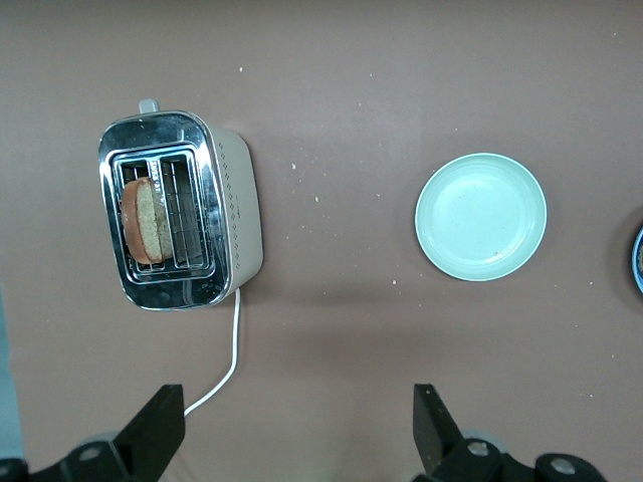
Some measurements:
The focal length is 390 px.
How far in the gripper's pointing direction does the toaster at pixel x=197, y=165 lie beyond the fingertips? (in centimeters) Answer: Around 31.7 centimeters
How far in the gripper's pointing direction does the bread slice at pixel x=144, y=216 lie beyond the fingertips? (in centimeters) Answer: Around 29.4 centimeters
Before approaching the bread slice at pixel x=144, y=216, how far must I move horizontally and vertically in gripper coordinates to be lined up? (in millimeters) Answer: Left by 201 millimeters / up by 71 millimeters
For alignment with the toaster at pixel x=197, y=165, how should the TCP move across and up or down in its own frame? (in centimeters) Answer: Left by 14.4 centimeters / up by 13.2 centimeters
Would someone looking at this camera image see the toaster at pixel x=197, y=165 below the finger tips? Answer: No
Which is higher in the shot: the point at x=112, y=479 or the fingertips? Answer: The fingertips
